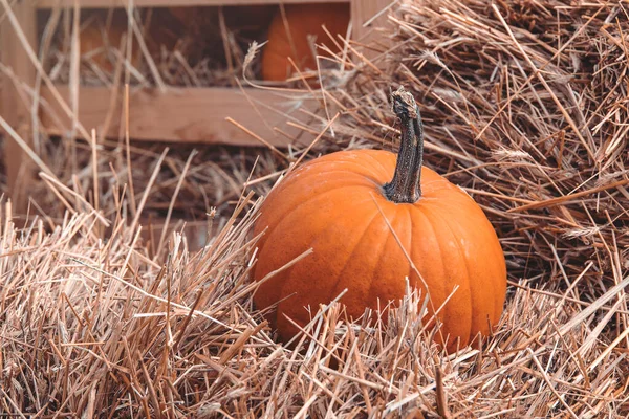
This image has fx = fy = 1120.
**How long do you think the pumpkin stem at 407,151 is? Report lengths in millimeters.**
109 mm

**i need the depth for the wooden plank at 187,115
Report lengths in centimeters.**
179.8 cm

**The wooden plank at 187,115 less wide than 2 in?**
No

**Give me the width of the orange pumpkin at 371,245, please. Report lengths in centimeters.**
24.6 cm

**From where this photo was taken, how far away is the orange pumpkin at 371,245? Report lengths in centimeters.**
108.3 cm

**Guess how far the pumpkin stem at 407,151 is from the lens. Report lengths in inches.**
43.5 in

